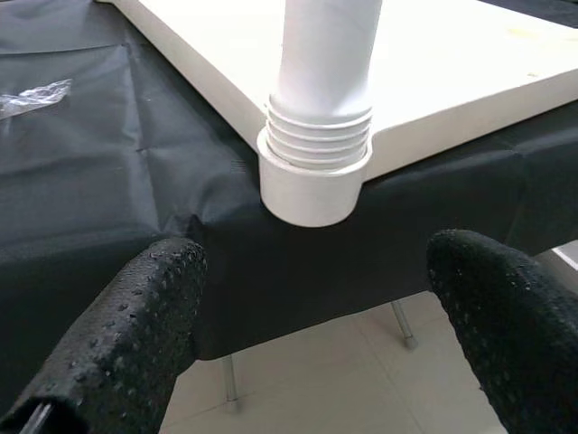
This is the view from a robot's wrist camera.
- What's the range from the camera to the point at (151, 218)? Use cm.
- 16.6 centimetres
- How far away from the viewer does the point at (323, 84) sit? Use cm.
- 14.3 centimetres
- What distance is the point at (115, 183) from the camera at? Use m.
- 0.182 metres
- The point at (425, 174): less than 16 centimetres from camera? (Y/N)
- N
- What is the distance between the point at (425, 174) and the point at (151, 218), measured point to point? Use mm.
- 152 millimetres
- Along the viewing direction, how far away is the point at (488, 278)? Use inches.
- 3.0 inches
